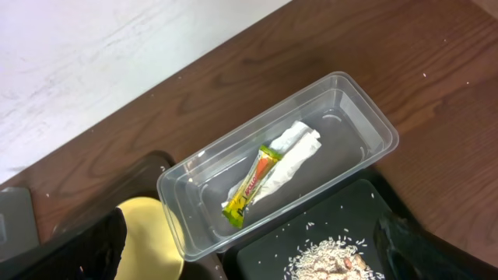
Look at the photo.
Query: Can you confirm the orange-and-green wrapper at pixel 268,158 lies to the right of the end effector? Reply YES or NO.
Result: YES.
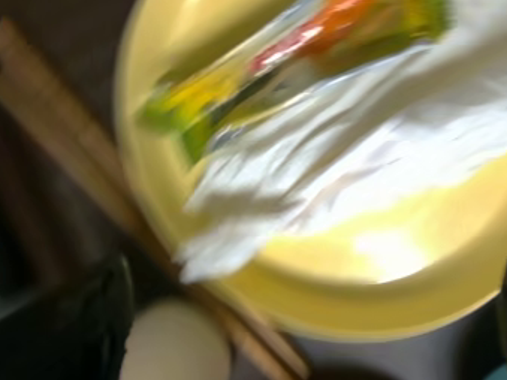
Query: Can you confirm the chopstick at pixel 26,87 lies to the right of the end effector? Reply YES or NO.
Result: NO.
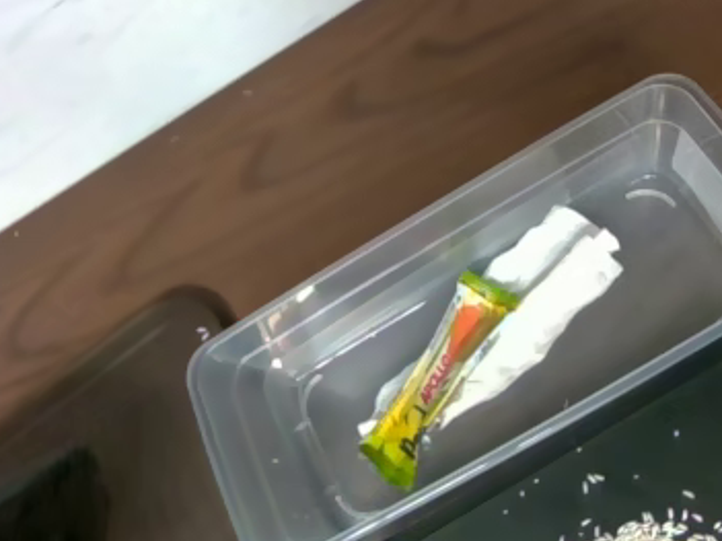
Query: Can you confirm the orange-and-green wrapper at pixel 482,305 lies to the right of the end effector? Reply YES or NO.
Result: YES.
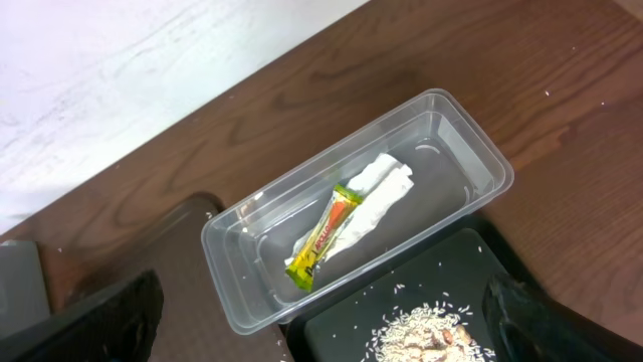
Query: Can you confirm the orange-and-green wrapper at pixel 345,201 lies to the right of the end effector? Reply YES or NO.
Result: YES.
